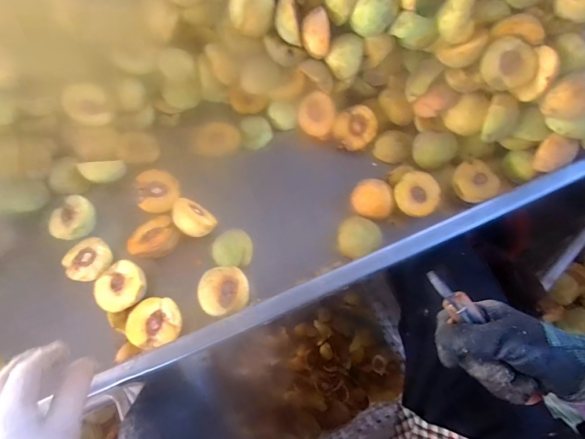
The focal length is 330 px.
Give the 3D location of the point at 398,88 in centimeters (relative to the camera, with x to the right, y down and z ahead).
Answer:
(15.4, -19.1, 48.7)

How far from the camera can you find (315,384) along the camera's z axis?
0.61m

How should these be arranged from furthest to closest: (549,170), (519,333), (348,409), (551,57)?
(348,409)
(549,170)
(551,57)
(519,333)

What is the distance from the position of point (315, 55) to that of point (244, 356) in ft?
1.66

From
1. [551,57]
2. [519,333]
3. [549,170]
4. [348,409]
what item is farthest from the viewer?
[348,409]

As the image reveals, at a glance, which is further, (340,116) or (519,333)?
(340,116)

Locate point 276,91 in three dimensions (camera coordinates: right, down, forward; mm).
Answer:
(-25, -195, 509)

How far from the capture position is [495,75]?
1.381 ft

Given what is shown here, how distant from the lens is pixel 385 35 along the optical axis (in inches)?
17.70

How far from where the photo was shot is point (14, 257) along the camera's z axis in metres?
0.48

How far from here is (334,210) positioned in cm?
50.0

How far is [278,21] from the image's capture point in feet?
1.47

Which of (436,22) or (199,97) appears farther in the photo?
(199,97)

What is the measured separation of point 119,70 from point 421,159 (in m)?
0.44

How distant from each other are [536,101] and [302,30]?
31.6cm

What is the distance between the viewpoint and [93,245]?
0.44 meters

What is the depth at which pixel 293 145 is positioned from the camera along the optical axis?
53.0 cm

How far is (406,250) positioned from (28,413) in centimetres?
38.8

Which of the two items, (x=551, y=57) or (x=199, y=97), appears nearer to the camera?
(x=551, y=57)

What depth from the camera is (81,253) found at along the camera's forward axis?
438mm

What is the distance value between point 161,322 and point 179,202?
152 mm

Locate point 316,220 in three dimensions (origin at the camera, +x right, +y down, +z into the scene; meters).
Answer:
(0.036, 0.002, 0.509)

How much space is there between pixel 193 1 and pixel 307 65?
0.592ft
